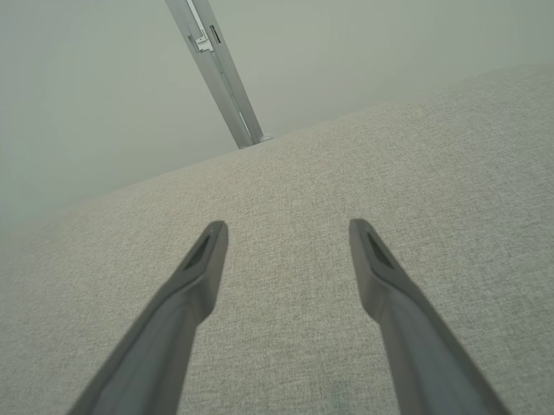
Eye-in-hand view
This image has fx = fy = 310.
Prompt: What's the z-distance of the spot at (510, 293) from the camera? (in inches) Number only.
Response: 6.4

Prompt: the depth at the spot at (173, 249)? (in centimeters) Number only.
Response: 28.9

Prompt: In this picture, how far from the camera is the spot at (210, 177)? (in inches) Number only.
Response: 14.9

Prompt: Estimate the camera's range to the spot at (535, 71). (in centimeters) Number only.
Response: 33.0

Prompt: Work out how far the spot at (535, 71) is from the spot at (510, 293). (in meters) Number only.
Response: 0.307

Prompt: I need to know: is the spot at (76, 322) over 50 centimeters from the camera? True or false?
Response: false

